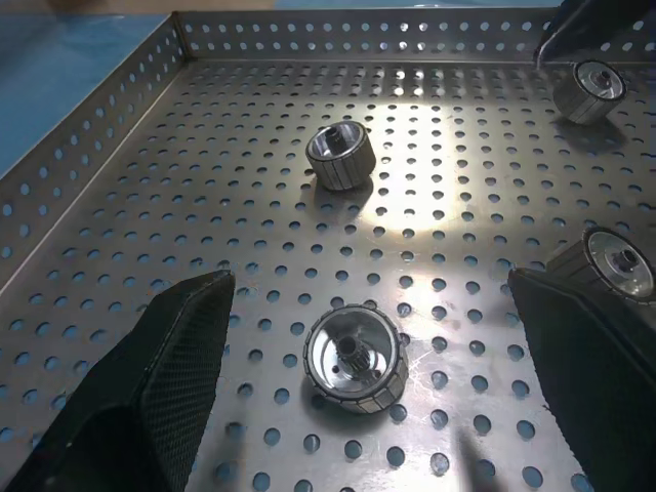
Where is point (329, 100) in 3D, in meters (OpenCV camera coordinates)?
(0.003, -0.108, 0.290)

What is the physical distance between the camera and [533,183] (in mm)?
219

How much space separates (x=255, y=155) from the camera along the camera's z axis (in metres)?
0.257

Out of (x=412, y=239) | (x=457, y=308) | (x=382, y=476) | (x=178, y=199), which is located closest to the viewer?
(x=382, y=476)

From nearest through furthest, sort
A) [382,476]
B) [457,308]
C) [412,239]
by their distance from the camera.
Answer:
[382,476] < [457,308] < [412,239]

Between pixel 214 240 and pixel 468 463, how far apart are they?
0.153 metres

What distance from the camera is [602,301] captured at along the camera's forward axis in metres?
0.071

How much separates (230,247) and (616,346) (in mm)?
174

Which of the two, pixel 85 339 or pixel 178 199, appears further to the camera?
pixel 178 199

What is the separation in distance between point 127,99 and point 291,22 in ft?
0.466

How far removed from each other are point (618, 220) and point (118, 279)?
0.252 meters

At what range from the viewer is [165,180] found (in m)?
0.251

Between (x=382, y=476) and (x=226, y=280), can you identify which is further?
(x=382, y=476)

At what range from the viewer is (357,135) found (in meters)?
0.219

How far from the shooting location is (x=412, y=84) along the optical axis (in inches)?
11.59

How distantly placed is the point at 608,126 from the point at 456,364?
0.632 ft

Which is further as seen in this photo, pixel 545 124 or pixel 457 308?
pixel 545 124

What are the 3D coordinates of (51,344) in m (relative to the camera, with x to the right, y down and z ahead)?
(-0.124, 0.043, 0.179)

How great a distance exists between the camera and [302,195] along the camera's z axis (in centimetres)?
22.8

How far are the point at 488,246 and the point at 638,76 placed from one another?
0.200 m

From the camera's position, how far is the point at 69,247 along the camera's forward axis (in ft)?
0.715

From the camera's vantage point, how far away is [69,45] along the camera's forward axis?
39.5 centimetres

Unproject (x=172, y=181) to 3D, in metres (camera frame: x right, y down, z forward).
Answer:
(-0.094, -0.042, 0.247)
